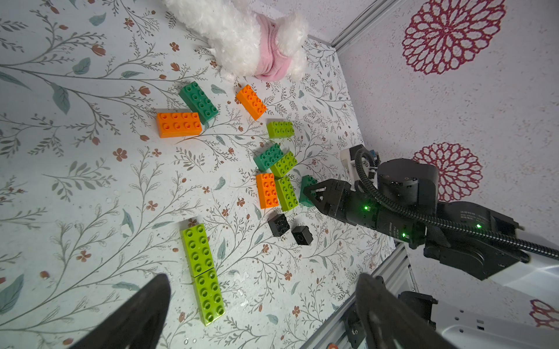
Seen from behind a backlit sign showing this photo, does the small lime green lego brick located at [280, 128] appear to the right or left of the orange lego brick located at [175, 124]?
left

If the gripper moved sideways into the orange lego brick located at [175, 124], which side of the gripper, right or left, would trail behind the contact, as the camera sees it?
right

